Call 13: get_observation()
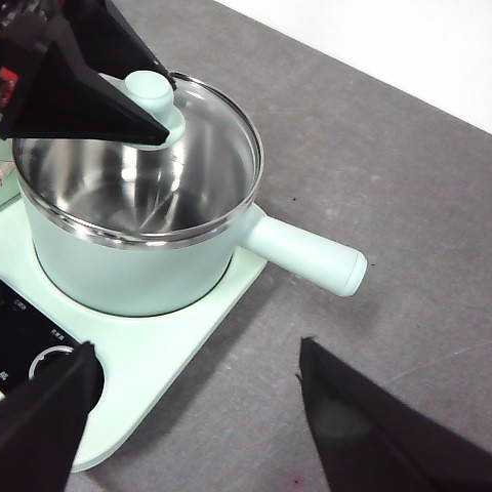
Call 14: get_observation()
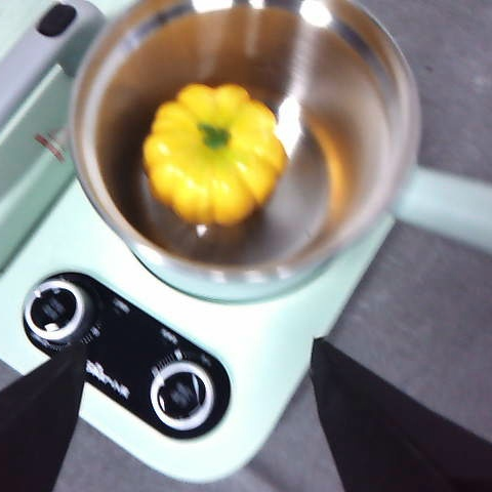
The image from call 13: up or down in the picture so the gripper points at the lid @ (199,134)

Up

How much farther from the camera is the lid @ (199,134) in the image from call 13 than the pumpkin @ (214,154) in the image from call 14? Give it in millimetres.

81 millimetres

